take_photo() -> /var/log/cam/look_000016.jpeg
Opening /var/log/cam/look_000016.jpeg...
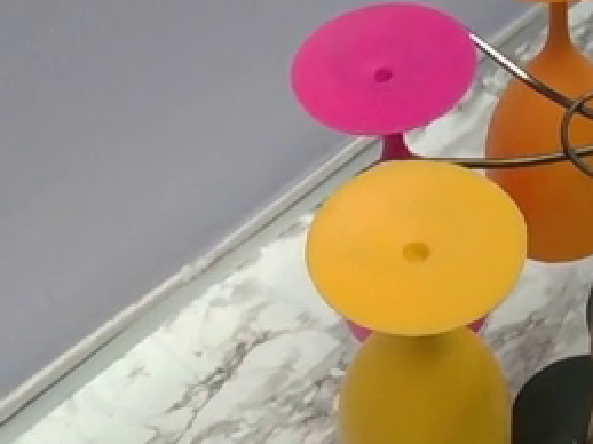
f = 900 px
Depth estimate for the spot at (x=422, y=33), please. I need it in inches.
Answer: Looks like 15.0 inches.
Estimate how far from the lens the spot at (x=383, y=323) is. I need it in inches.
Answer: The depth is 11.4 inches.
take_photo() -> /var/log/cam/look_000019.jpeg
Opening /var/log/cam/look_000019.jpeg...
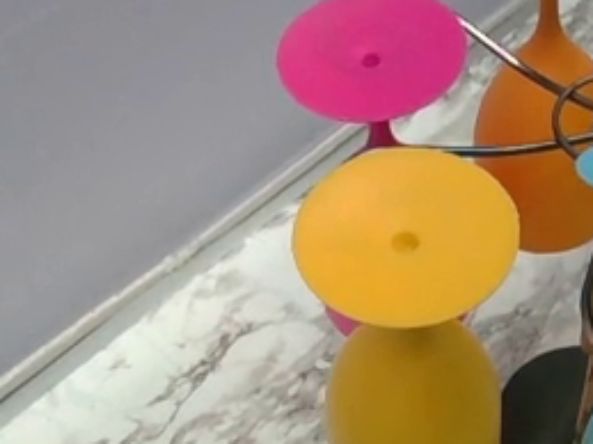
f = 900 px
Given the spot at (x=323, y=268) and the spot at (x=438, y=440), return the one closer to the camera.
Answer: It looks like the spot at (x=323, y=268) is nearer.
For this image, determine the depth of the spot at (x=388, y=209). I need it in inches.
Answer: Estimated at 12.2 inches.
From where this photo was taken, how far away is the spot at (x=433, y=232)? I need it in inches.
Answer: Looks like 11.9 inches.
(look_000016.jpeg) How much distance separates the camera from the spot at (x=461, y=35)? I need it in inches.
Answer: 14.7 inches.
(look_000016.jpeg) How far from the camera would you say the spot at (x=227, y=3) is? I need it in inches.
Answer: Depth: 27.7 inches.
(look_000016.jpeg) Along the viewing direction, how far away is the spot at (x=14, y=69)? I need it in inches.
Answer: It's roughly 24.0 inches from the lens.
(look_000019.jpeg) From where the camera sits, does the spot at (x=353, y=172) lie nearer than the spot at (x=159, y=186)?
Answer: yes
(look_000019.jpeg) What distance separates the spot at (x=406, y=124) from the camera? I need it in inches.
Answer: Looks like 33.1 inches.
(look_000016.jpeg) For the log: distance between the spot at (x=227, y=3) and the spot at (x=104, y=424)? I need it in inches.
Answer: About 13.0 inches.
